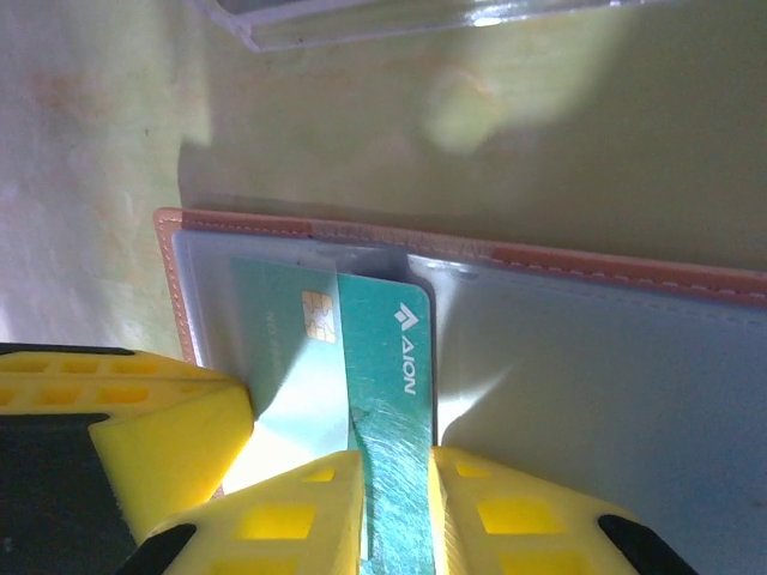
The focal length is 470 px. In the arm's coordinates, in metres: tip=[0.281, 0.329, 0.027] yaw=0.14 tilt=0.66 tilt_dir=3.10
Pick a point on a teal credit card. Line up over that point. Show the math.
Teal credit card: pixel (384, 346)
Spot straight below the gripper: (410, 456)
Offset right in the picture: about -0.006 m
Offset up in the picture: about 0.024 m
Picture right, in the arm's axes = (cos(yaw), sin(yaw)) = (cos(0.14), sin(0.14)) = (0.990, 0.140)
Picture up, in the arm's axes = (-sin(yaw), cos(yaw)) = (-0.140, 0.990)
Move = offset right * picture right + offset up * picture up = -0.006 * (0.990, 0.140) + 0.024 * (-0.140, 0.990) = (-0.009, 0.023) m
Goal = tip + move = (0.281, 0.329) + (-0.009, 0.023) = (0.272, 0.352) m
Length of the move = sqrt((-0.009)^2 + 0.023^2) = 0.025 m
Lined up to begin with (within 0.02 m)? 0.025 >= 0.02, so no
